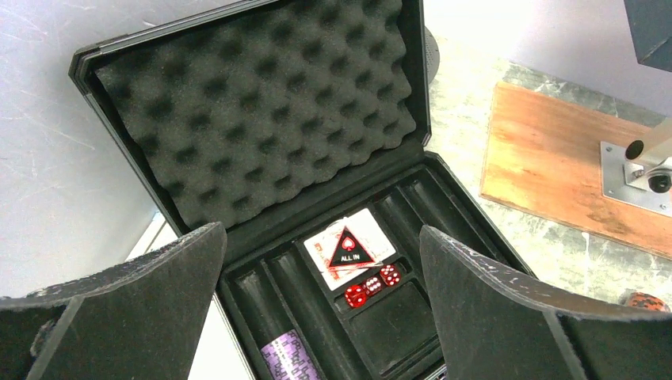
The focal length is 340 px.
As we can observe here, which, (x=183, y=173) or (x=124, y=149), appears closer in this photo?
(x=124, y=149)

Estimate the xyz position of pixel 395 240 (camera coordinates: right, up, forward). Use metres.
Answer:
(0.074, -0.059, 0.417)

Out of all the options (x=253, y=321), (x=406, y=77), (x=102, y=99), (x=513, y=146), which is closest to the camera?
(x=102, y=99)

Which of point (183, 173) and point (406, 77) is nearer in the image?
point (183, 173)

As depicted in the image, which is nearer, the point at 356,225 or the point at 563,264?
the point at 356,225

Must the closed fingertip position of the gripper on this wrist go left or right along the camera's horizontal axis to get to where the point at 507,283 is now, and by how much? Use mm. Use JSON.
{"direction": "right", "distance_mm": 48}

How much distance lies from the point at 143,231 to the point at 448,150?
1.446 feet

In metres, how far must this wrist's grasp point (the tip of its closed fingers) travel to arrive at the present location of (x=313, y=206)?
0.24

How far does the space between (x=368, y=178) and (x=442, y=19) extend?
0.37 meters

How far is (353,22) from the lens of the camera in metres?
0.34

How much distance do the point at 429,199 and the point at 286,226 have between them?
0.20 m

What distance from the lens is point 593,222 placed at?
469mm

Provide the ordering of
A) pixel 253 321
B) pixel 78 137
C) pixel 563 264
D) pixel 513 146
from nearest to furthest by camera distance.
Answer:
1. pixel 78 137
2. pixel 253 321
3. pixel 563 264
4. pixel 513 146

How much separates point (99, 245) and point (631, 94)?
2.739ft

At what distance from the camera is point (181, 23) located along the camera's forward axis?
273 mm

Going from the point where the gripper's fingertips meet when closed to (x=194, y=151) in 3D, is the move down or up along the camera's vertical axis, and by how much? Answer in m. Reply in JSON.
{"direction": "up", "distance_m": 0.056}

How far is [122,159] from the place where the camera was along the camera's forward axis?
1.202ft

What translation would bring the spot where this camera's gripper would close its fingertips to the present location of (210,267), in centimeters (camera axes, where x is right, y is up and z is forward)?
(-4.3, -1.2, -1.6)

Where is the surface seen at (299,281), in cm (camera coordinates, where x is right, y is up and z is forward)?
(-4.1, -10.4, 39.8)

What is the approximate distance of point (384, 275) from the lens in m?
0.40

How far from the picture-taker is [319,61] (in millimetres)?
345

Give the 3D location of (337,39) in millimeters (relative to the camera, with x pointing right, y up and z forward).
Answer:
(2, 154, 343)

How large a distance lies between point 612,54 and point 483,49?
0.20 meters

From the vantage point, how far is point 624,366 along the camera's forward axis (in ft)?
0.16

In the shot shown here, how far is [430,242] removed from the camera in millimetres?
133

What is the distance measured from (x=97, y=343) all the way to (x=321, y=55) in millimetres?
322

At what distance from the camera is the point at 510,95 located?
21.87 inches
